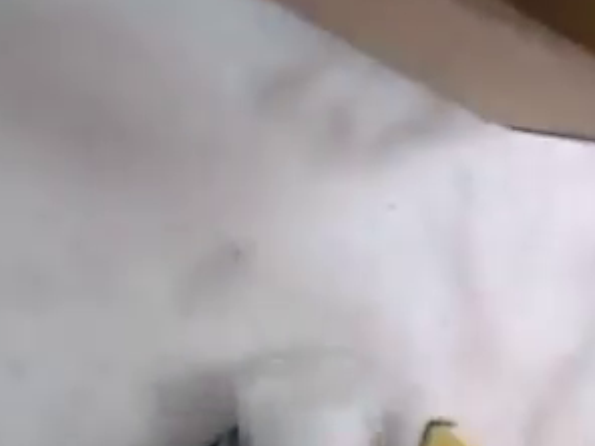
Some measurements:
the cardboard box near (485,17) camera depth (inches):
3.1
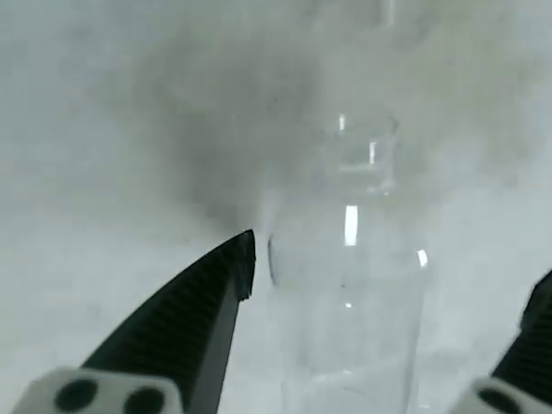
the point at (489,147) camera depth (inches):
4.8
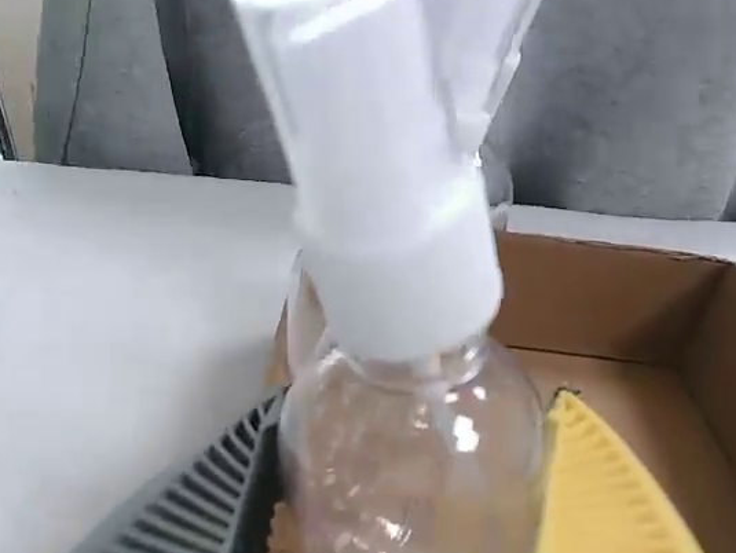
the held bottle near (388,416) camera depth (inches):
3.6
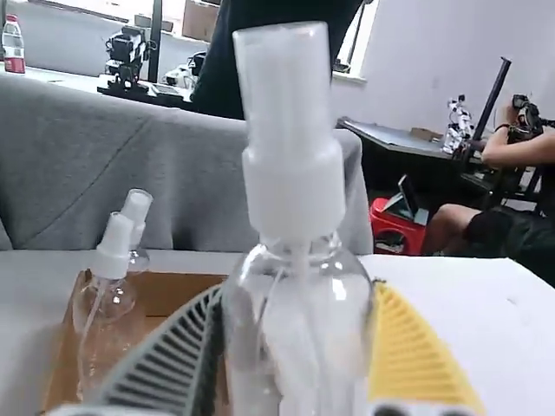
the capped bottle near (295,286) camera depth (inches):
3.9
